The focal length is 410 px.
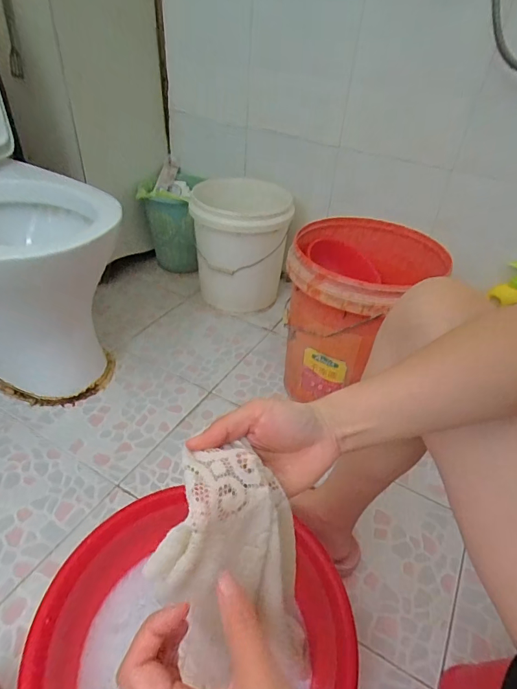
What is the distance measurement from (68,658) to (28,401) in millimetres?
555

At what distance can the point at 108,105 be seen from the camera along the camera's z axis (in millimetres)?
1291

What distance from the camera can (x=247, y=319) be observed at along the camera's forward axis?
119.7 centimetres

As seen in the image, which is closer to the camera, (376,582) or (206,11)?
(376,582)

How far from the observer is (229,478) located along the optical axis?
0.295 metres

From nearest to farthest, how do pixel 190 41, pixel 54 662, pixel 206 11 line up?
pixel 54 662
pixel 206 11
pixel 190 41

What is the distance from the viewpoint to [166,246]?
126.1cm

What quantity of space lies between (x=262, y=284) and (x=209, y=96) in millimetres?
554

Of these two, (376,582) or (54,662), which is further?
(376,582)

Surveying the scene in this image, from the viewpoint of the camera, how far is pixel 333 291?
707 millimetres

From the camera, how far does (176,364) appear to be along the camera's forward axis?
103.3cm

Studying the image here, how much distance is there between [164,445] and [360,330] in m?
0.457

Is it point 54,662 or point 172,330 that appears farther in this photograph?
point 172,330

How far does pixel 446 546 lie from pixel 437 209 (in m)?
0.800

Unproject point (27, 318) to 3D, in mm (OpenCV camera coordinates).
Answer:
(-440, -50, 787)

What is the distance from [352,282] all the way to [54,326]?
23.10 inches

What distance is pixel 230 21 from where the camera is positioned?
0.882m

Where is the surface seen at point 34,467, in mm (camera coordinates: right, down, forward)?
(-421, 233, 777)

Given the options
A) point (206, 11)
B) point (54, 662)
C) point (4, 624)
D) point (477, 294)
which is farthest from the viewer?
point (206, 11)

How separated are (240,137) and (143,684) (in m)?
1.346

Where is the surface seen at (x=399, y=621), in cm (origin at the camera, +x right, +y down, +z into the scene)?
(21.2, 41.8, 61.6)

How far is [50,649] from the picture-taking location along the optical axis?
47.8cm

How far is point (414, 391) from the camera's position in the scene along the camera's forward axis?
1.108 ft
